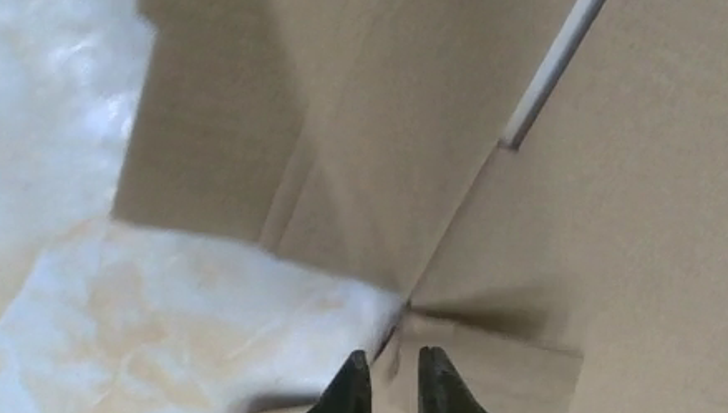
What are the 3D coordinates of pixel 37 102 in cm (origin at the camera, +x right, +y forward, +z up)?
(-5.8, 13.2, 1.8)

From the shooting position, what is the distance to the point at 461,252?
0.149 m

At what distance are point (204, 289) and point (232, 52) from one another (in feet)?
0.173

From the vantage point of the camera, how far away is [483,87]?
131 mm

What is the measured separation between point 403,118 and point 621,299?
0.066 m

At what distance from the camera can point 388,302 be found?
0.512 feet

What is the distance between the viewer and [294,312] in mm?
157

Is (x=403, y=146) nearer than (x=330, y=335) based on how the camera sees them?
Yes

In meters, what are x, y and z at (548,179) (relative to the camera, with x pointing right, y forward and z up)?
(0.036, 0.141, 0.005)

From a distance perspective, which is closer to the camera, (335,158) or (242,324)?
(335,158)

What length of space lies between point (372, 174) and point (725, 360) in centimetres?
10.0

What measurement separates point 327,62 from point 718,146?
77 millimetres

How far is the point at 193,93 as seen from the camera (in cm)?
13.0

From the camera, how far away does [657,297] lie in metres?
0.156

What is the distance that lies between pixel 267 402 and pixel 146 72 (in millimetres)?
84

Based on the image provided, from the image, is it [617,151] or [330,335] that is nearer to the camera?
[617,151]

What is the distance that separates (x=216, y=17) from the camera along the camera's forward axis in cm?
12.4

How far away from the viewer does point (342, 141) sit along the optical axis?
0.446ft

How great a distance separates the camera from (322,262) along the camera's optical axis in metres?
0.150

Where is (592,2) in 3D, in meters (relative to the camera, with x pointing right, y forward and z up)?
(0.039, 0.123, 0.034)

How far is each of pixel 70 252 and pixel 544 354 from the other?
4.14 inches
